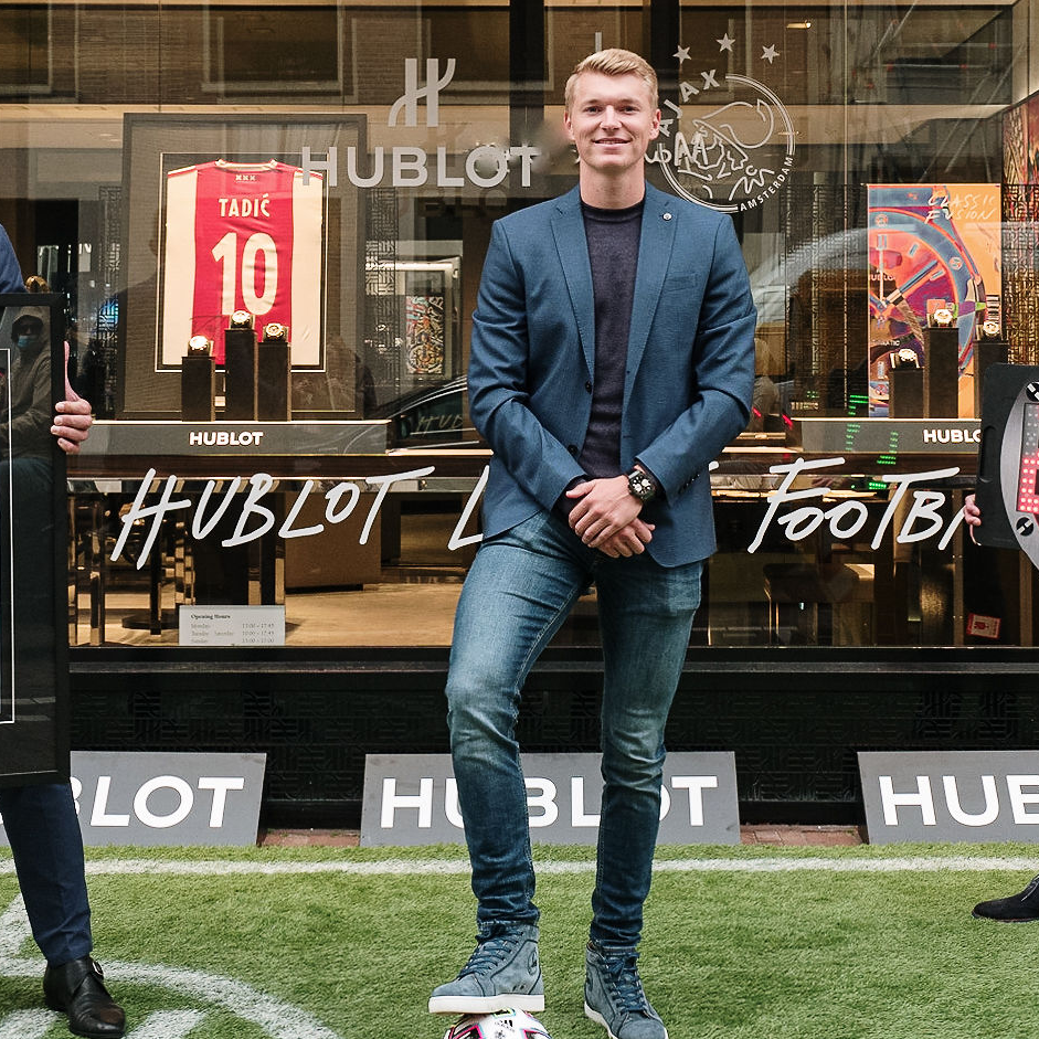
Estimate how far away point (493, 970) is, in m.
3.87
